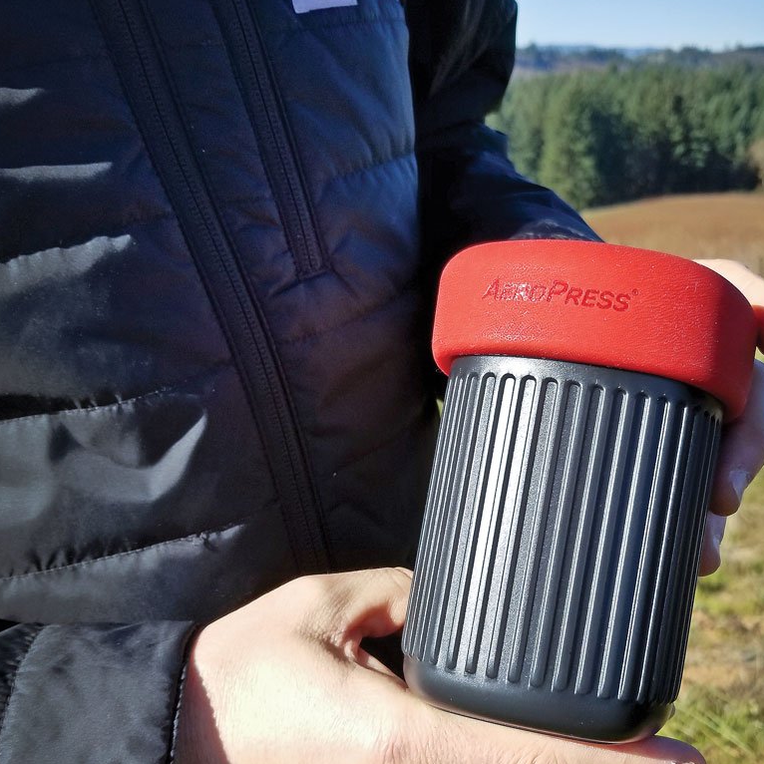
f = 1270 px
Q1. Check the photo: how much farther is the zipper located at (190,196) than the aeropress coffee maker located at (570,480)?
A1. The gap is 6cm.

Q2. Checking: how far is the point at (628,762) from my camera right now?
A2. I'd say 37cm.

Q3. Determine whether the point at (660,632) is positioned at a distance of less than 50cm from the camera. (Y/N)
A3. Y.

